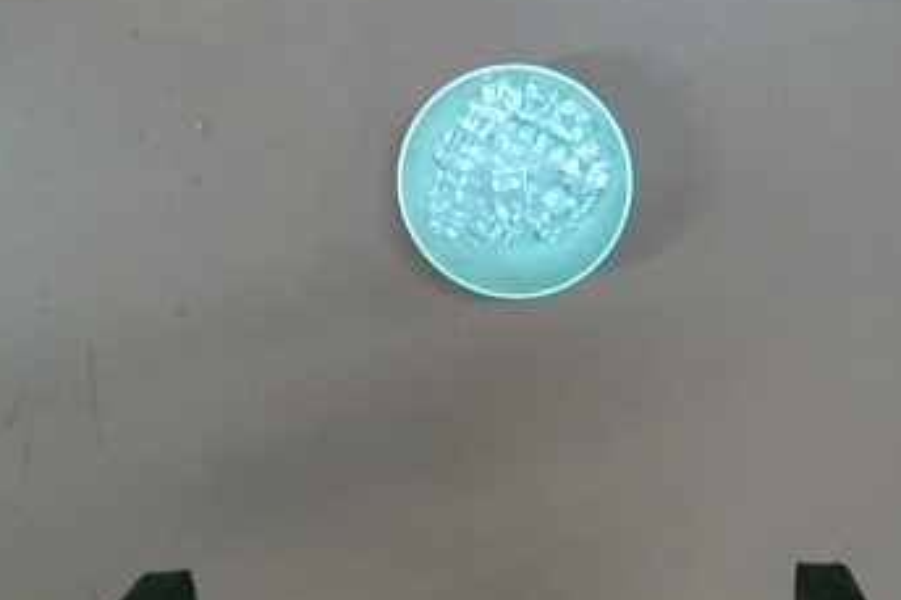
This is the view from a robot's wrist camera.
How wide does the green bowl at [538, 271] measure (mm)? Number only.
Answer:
135
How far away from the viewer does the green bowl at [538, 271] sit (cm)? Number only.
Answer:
60.4
